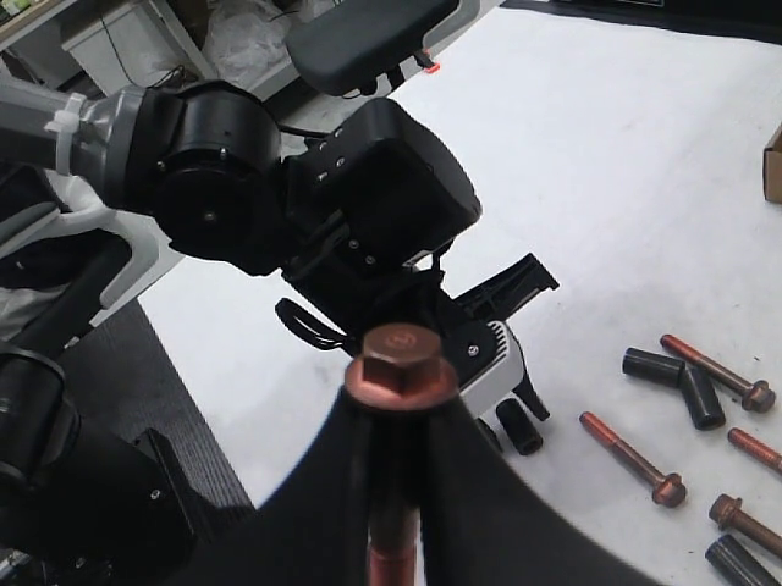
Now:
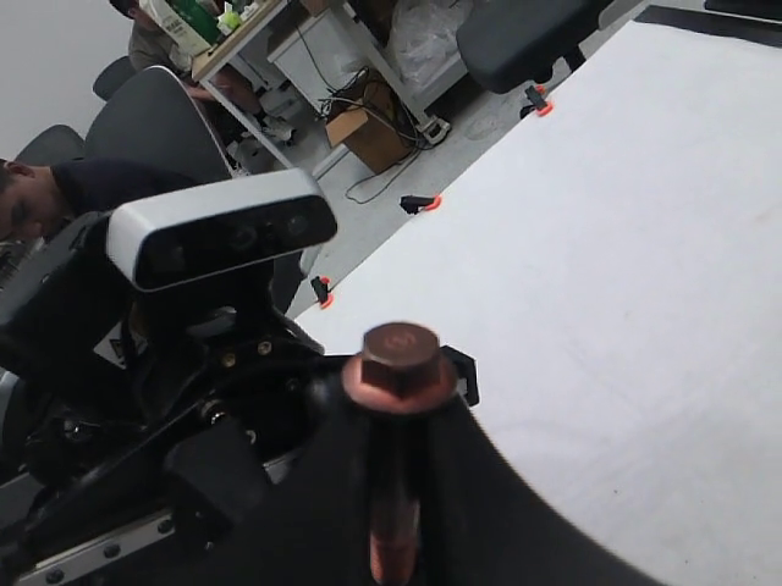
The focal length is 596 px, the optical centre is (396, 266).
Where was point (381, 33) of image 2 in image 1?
[195, 38]
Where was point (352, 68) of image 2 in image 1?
[162, 67]
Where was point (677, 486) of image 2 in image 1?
[606, 288]
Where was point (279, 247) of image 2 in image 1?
moved
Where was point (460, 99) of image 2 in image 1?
[277, 111]
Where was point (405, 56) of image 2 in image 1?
[223, 61]
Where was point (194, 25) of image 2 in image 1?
out of view
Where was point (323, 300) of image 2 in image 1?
hidden
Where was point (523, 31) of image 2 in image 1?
[356, 41]
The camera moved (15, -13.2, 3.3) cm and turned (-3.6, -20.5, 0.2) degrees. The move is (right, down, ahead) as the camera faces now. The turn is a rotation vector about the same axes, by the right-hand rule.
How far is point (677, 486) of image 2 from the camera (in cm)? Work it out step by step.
In image 1: (606, 288)
Lens distortion: small
Corrected for the turn = (606, 288) rotated by (3.6, 20.5, -0.2) degrees = (894, 250)
Parallax in y = 250 - 486 = -236 px
Pixels from centre = 250 - 266 = -16 px
Depth = (focal length * move down - pixels from centre * move ahead) / parallax = (596 * (-13.2) - (-16) * 3.3) / (-236) = (-7867.2 - (-52.8)) / (-236) = -7814.4 / (-236) = 33.1 cm
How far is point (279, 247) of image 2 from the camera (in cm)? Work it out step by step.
In image 1: it moved, so can't triangulate
Estimated depth ≈ 20.4 cm
